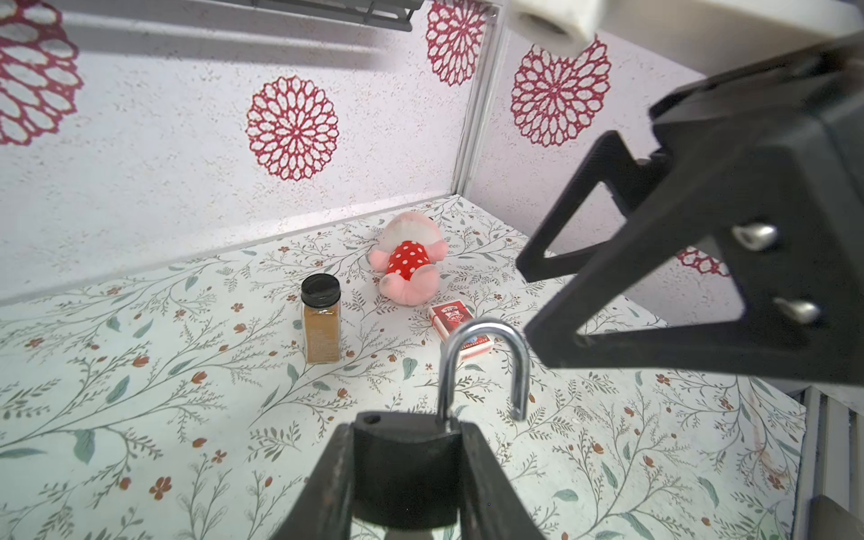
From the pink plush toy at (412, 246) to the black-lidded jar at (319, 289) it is 7.9 inches.
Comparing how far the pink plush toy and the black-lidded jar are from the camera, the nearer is the black-lidded jar.
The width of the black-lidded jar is 1.6 inches.
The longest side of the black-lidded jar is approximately 4.2 inches.
